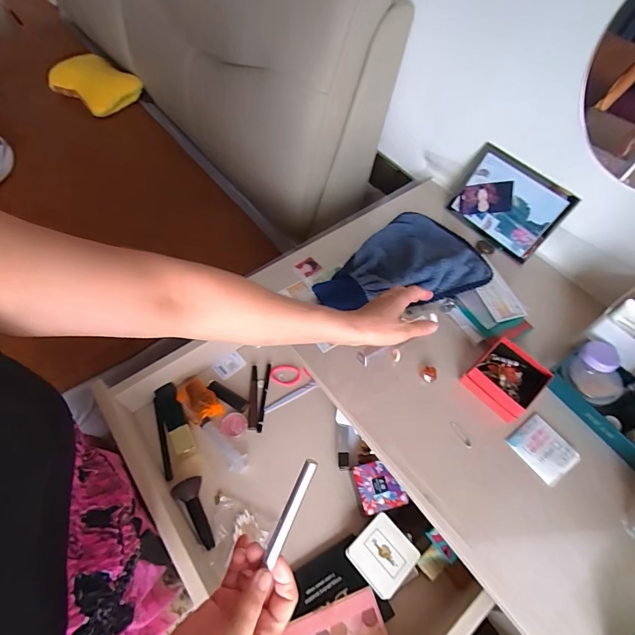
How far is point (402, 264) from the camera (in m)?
0.635
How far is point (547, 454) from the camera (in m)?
0.510
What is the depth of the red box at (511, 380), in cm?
54.4
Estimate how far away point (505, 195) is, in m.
0.689
